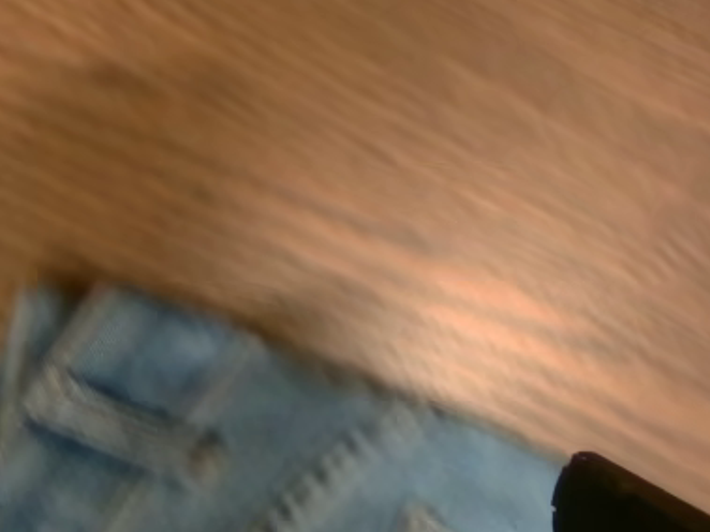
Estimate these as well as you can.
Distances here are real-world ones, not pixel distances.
What is the direct line distance between the spot at pixel x=233, y=66 and the spot at pixel x=405, y=317? A rough figure will do.
10 cm.
What is the direct line distance between the spot at pixel x=371, y=497 and the spot at pixel x=471, y=298? A rough figure will do.
7 cm.
What is the direct line distance between the spot at pixel x=471, y=135 and the spot at pixel x=398, y=195? A rough figure will do.
3 cm.
Camera-to-spot at pixel x=589, y=409 range? A rough figure will do.
21 cm.
